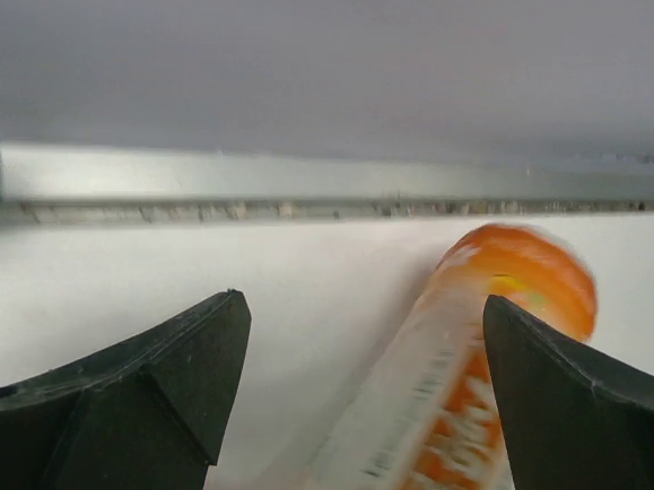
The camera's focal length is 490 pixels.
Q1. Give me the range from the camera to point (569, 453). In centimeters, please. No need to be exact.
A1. Around 8 centimeters.

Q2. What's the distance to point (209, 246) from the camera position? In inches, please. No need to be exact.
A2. Somewhere near 7 inches.

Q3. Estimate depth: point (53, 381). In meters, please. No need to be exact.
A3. Close to 0.09 meters.

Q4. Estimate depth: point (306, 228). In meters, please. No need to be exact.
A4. Point (306, 228) sits about 0.20 meters away.

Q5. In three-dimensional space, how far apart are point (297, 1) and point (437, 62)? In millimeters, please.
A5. About 60 millimeters, straight-line.

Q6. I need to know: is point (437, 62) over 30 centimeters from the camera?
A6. no

